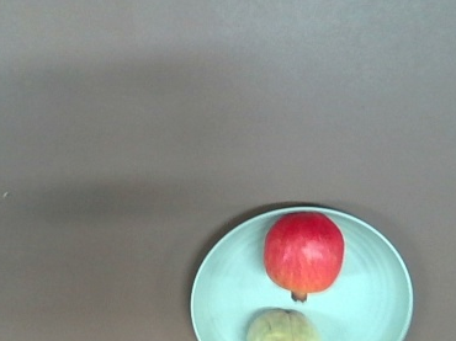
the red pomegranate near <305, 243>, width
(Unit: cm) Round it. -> Close to 8 centimetres.
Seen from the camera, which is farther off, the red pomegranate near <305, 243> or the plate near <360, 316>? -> Farther: the plate
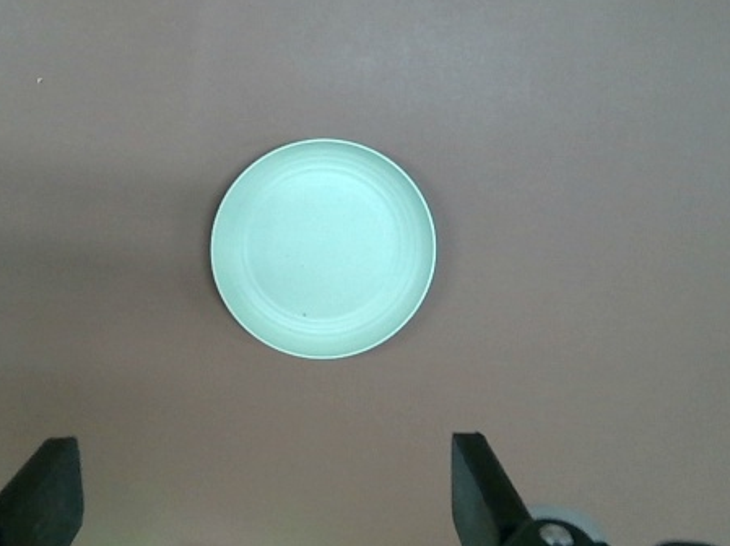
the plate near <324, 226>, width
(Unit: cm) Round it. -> Close to 22 centimetres.
